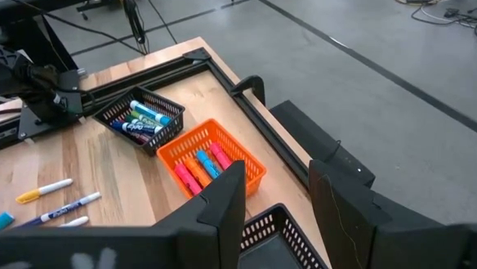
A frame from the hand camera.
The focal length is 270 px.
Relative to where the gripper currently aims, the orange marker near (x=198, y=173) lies 9.9 centimeters left and 17.7 centimeters down.
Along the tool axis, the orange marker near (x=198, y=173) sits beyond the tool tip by 28.4 centimeters.
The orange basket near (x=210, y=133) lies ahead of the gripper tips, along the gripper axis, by 34.5 centimeters.
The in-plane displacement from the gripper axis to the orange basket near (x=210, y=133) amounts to 8.6 centimeters left and 13.1 centimeters down.
